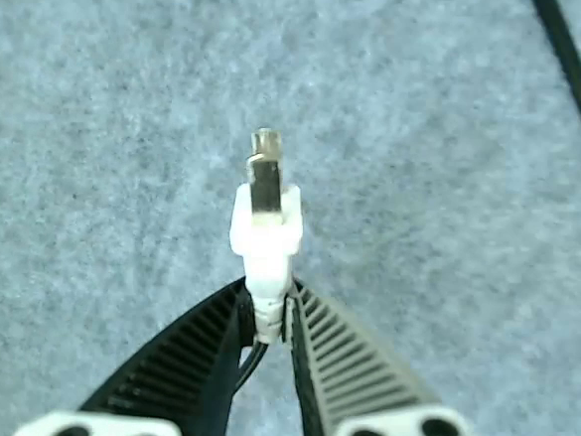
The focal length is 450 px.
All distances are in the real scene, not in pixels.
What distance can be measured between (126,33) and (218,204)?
55mm

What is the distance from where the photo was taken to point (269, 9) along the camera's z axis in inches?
4.78

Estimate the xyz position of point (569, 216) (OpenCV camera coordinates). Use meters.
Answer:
(0.094, -0.001, 0.153)

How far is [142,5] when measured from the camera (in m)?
0.119

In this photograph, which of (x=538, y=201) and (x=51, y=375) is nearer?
(x=538, y=201)

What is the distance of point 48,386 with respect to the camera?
17.4 centimetres

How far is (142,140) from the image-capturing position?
5.30 inches

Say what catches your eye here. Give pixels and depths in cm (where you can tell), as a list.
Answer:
- grey carpet [85, 137]: 13.3 cm
- small white plastic two-prong plug [266, 222]

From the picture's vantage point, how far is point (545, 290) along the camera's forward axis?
0.544 ft

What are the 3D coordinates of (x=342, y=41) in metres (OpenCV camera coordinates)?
(0.014, -0.049, 0.126)

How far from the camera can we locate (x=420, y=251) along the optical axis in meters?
0.156

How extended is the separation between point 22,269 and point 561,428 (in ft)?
0.749

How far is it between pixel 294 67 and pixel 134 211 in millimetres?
67

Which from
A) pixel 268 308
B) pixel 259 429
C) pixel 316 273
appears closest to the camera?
pixel 268 308

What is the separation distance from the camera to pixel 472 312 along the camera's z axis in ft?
0.553

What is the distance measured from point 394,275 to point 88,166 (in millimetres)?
108

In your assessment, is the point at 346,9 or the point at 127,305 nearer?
the point at 346,9

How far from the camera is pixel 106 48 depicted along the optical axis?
12.3cm
